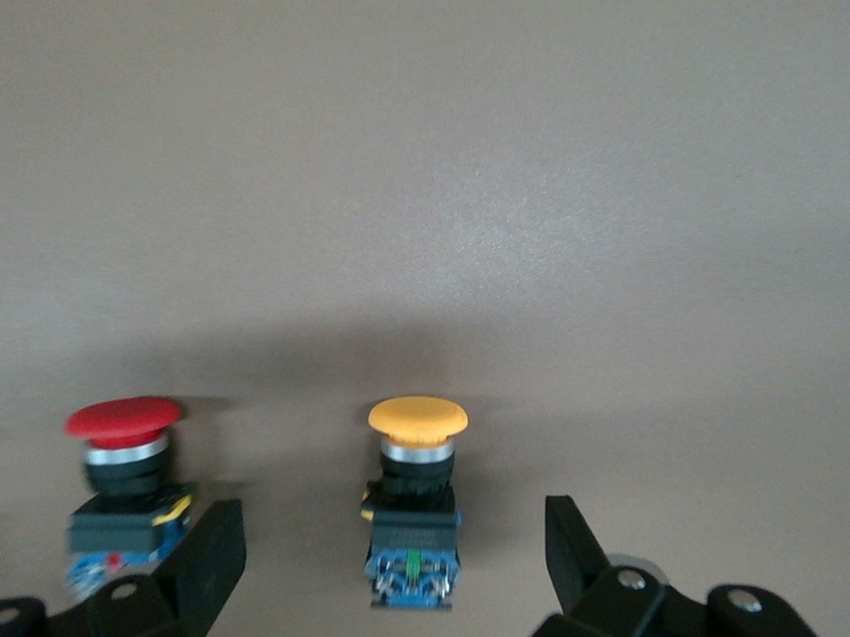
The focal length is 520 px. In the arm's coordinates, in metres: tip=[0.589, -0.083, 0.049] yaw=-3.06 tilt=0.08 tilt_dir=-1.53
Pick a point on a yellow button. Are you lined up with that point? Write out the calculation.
Yellow button: at (415, 421)
Going straight down, the gripper lands at: (399, 469)
Error right in the picture ≈ 0.007 m
Error up in the picture ≈ 0.019 m
Picture right, in the arm's axes = (cos(yaw), sin(yaw)) = (cos(-3.06), sin(-3.06)) = (-0.997, -0.082)
Picture up, in the arm's axes = (-sin(yaw), cos(yaw)) = (0.082, -0.997)
Move = error right × picture right + error up × picture up = 0.007 × (-0.997, -0.082) + 0.019 × (0.082, -0.997) = (-0.005, -0.020) m
Goal = tip + move = (0.589, -0.083) + (-0.005, -0.020) = (0.584, -0.103) m
Length of the move = √((-0.005)² + (-0.020)²) = 0.021 m
Lined up (within 0.02 m)? 0.021 ≥ 0.02, so no
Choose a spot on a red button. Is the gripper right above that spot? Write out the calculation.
Red button: at (122, 424)
Going straight down, the gripper lands at: (399, 469)
Error right in the picture ≈ -0.106 m
Error up in the picture ≈ 0.020 m
Picture right, in the arm's axes = (cos(yaw), sin(yaw)) = (cos(-3.06), sin(-3.06)) = (-0.997, -0.082)
Picture up, in the arm's axes = (-sin(yaw), cos(yaw)) = (0.082, -0.997)
Move = error right × picture right + error up × picture up = -0.106 × (-0.997, -0.082) + 0.020 × (0.082, -0.997) = (0.107, -0.011) m
Goal = tip + move = (0.589, -0.083) + (0.107, -0.011) = (0.696, -0.094) m
Length of the move = √(0.107² + (-0.011)²) = 0.108 m
Lined up (within 0.02 m)? 0.108 ≥ 0.02, so no
